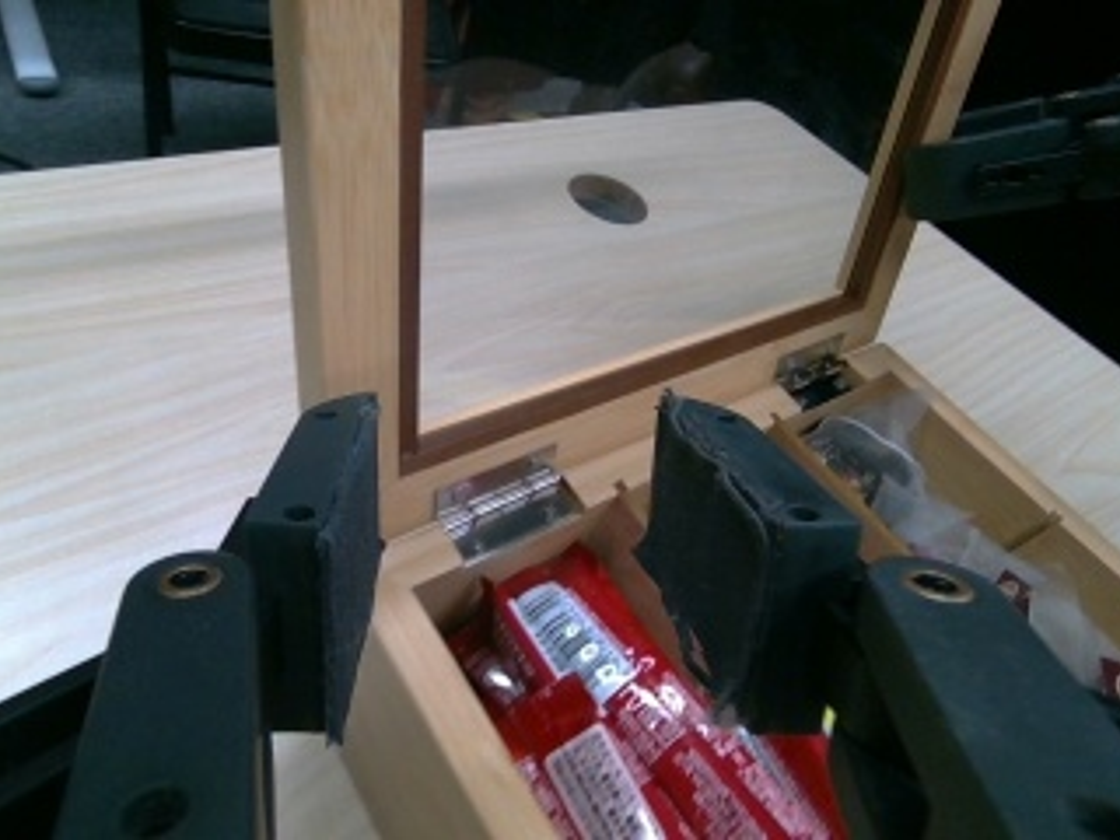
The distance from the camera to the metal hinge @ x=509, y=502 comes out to 19cm.
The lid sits 18cm from the camera.
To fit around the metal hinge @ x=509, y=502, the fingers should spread 2cm.
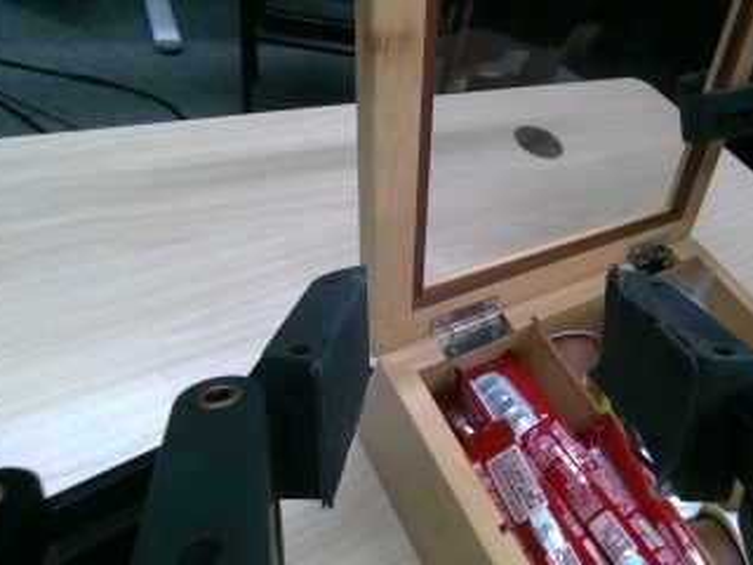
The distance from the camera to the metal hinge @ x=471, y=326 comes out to 23cm.
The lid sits 23cm from the camera.
